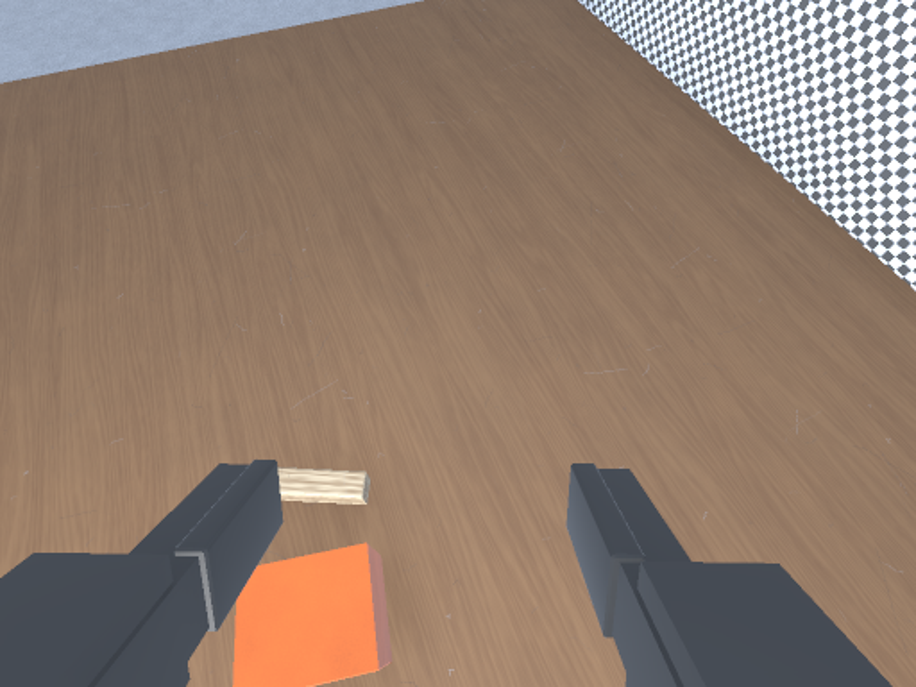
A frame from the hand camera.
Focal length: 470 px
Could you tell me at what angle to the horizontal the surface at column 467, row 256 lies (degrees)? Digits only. 0
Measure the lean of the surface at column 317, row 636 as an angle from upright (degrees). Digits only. 90
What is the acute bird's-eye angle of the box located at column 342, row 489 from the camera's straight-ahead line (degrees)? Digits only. 88
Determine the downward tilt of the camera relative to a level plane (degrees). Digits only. 59
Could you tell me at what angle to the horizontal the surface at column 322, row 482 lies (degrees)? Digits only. 0
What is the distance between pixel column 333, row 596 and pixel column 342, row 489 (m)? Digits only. 0.069
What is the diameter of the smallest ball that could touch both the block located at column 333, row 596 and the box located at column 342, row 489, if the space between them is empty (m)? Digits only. 0.031
